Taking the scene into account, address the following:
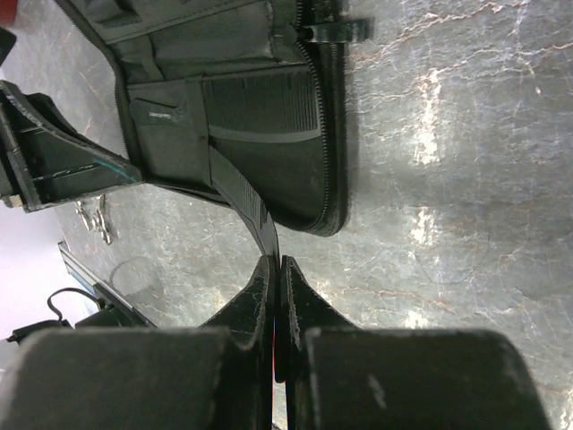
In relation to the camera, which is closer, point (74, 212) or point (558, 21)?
point (558, 21)

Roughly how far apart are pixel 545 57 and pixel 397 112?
5.3 cm

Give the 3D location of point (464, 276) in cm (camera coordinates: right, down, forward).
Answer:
(8.0, 2.7, 15.6)

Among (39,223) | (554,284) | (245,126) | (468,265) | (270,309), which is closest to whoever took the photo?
(270,309)

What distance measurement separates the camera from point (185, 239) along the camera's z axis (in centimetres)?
33.1

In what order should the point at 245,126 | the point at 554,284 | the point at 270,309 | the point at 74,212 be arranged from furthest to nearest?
the point at 74,212
the point at 245,126
the point at 554,284
the point at 270,309

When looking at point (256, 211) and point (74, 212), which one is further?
point (74, 212)

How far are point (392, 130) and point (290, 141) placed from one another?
0.176 feet

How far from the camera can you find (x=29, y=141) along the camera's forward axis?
0.27 m

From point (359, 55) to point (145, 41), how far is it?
16.5 centimetres

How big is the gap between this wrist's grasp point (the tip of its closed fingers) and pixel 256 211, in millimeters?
34

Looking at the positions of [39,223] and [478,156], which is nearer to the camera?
[478,156]

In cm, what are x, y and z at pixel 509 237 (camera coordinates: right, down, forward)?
(8.9, 0.9, 13.7)

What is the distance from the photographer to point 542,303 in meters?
0.14

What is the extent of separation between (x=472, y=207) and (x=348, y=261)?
0.249ft

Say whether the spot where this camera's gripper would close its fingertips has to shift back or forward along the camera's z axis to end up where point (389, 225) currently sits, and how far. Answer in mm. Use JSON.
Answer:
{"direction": "forward", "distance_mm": 24}

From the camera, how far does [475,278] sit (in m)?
0.15

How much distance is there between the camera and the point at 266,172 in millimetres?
208

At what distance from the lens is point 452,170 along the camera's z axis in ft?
0.47

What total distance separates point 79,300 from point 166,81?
0.77 meters

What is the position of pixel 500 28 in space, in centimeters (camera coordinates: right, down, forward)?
(7.2, -6.3, 11.6)

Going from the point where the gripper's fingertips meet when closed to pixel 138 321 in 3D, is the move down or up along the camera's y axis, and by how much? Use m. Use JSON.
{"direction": "down", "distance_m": 0.138}

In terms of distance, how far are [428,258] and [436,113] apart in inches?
2.62

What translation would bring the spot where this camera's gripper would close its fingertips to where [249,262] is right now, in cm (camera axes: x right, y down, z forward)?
(-2.6, 1.6, 12.2)

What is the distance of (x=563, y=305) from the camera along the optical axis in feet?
0.44

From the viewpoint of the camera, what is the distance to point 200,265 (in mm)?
329

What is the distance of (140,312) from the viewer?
20.53 inches
